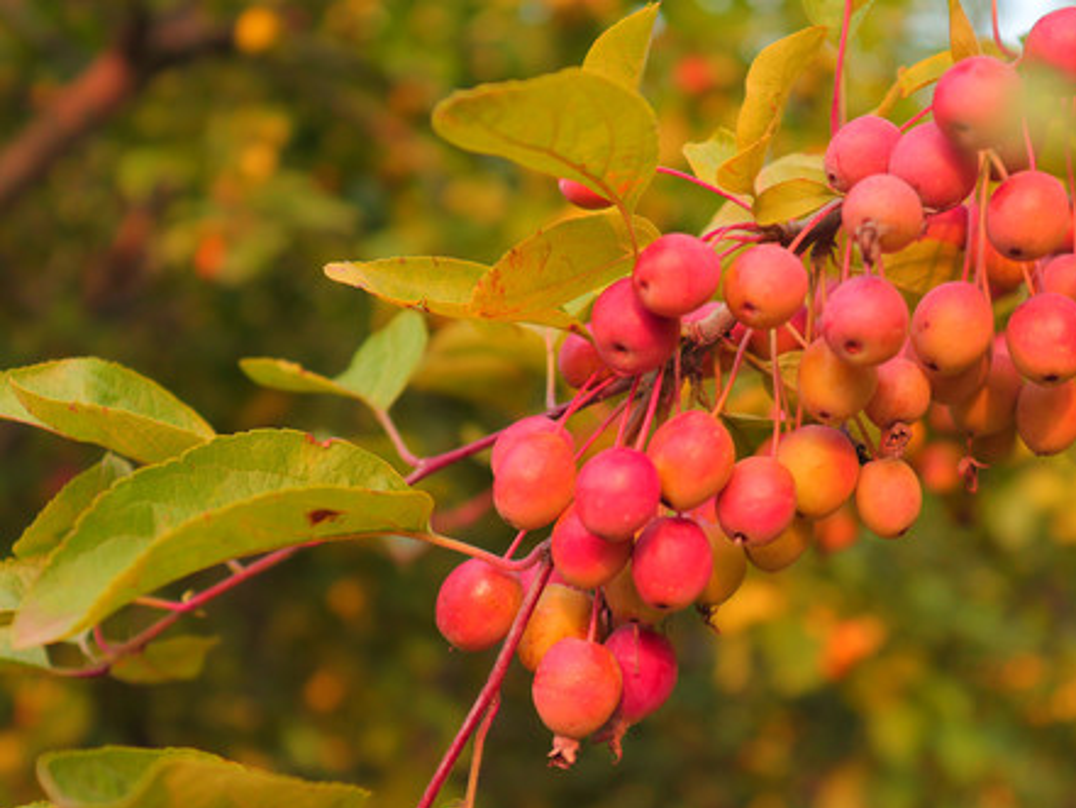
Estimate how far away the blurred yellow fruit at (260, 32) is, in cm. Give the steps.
Edges: (233, 29), (282, 29)
True size ≈ 2.7 cm
Apparent size = 282 - 233 = 49 px
Focal length ≈ 3010 px
Depth = focal length × true size / apparent size = 3010 × 2.7 / 49 = 165.9 cm
